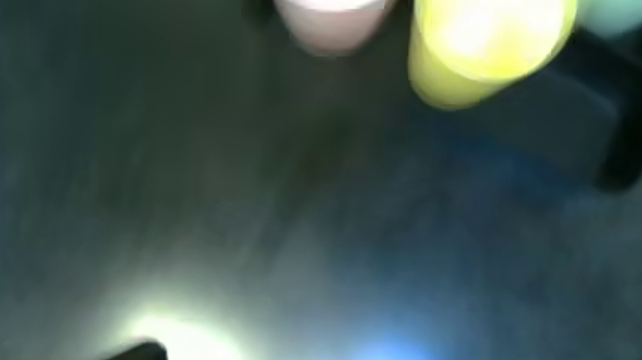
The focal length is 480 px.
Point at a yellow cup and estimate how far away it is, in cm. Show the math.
Position in the image: (495, 8)
Endpoints: (411, 34), (568, 34)
Size in pixels = 568 - 411 = 157 px
Physical size: about 7.9 cm
Depth = focal length * physical size / size in pixels = 480 * 7.9 / 157 = 24.2 cm
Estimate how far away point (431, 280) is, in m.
0.319
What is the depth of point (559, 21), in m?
0.241
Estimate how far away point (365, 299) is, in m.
0.313
